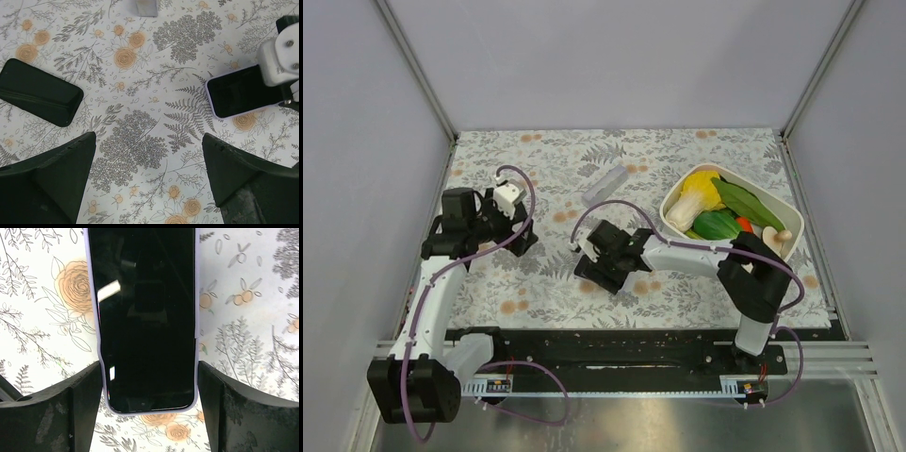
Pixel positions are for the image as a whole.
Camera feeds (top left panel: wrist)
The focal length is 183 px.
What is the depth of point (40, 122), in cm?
32.0
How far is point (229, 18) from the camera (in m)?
0.34
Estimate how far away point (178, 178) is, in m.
0.31
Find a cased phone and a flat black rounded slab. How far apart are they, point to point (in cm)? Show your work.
Cased phone: pixel (236, 93), depth ≈ 30.8 cm
Flat black rounded slab: pixel (40, 91), depth ≈ 31.5 cm
Difference in the image plane ≈ 33.8 cm
Depth difference = 31.5 − 30.8 = 0.7 cm
Straight-line distance = √(difference in the image plane² + depth difference²) = √(33.8² + 0.7²) = 33.8 cm
